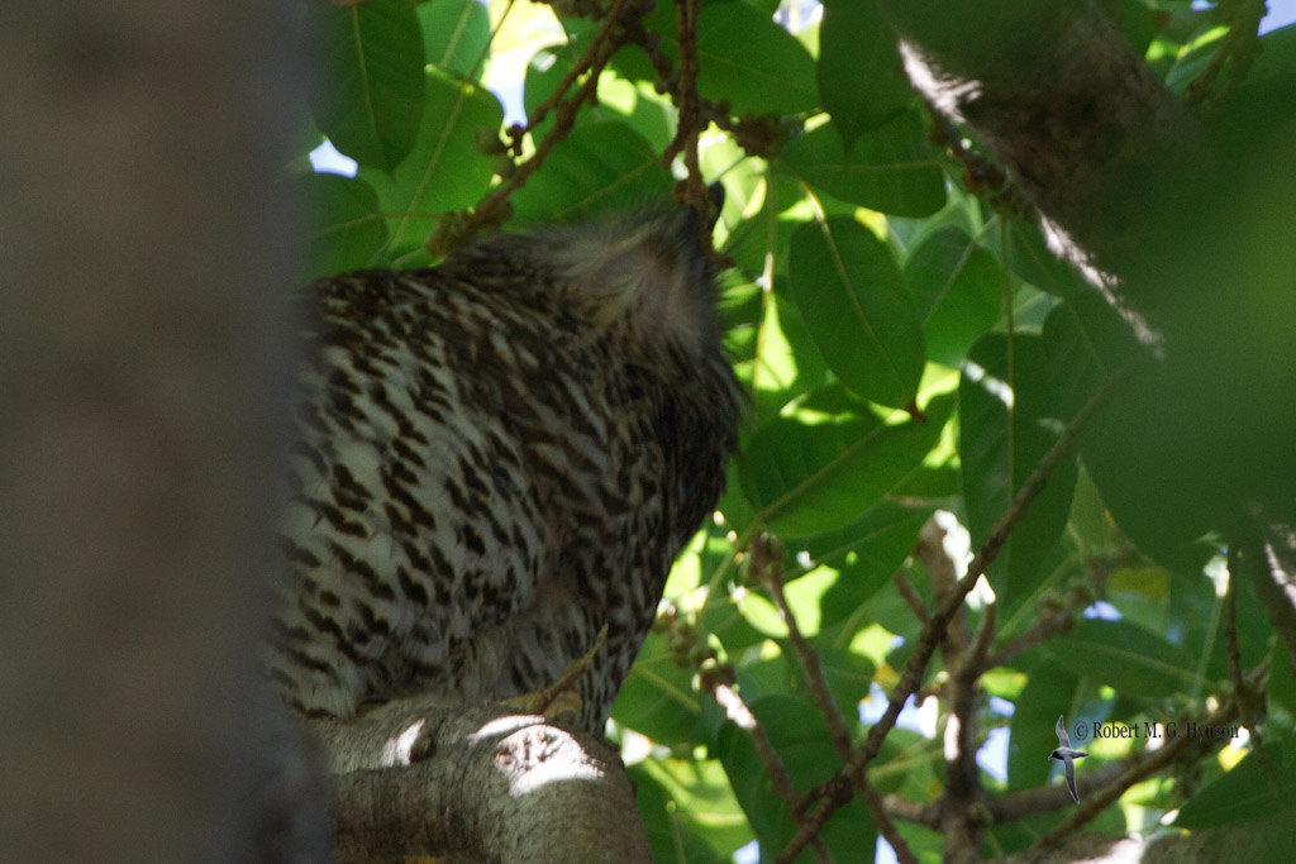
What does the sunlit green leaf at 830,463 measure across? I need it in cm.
roughly 5.9 cm

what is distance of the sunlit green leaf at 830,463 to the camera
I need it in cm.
roughly 96.6 cm

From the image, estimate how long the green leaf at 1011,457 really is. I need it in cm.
roughly 11.6 cm

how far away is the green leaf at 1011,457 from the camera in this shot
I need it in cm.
roughly 92.1 cm

